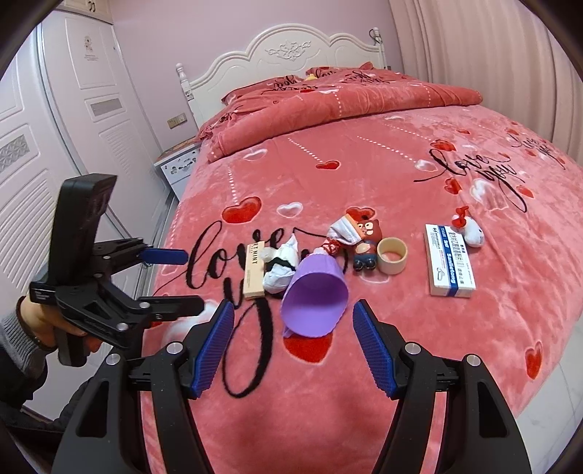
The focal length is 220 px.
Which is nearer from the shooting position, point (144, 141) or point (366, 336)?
point (366, 336)

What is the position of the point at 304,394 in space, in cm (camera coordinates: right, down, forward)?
(1.3, 14.1, 18.3)

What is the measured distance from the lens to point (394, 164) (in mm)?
456

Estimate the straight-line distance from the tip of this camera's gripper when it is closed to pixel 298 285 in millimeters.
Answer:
97

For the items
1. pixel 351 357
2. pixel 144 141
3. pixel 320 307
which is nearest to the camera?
pixel 351 357

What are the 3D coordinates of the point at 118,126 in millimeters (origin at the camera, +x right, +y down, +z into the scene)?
(-1142, -803, 1000)

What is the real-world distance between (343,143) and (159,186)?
1.509 meters

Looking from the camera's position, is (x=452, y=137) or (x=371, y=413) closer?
(x=371, y=413)

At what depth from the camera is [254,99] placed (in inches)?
39.72

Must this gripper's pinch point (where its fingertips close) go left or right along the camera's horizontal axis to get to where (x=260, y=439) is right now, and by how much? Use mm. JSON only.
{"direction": "left", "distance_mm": 30}

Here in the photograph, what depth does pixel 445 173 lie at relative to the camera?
1.281 ft

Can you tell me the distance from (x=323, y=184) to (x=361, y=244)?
0.726 ft

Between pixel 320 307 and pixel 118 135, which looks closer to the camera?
pixel 320 307

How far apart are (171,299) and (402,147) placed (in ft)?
2.035

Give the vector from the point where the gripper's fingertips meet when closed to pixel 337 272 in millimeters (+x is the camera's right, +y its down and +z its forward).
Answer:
(46, -11, 97)

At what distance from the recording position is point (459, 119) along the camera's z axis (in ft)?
2.166

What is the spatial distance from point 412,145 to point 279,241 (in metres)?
0.482

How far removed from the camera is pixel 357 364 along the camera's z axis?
19.4 cm

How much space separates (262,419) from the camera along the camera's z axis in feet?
0.559

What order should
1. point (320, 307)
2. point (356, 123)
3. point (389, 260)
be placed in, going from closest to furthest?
point (320, 307), point (389, 260), point (356, 123)

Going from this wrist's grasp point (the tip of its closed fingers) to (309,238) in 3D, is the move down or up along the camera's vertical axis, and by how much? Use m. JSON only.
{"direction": "up", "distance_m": 0.050}

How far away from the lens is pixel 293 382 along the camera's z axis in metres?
0.195

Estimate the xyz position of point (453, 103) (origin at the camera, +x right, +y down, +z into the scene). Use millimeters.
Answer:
(899, -793, 802)

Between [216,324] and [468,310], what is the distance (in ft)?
0.851

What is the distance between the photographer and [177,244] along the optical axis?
425 mm

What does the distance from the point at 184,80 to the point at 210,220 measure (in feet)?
5.618

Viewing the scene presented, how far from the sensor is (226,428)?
166mm
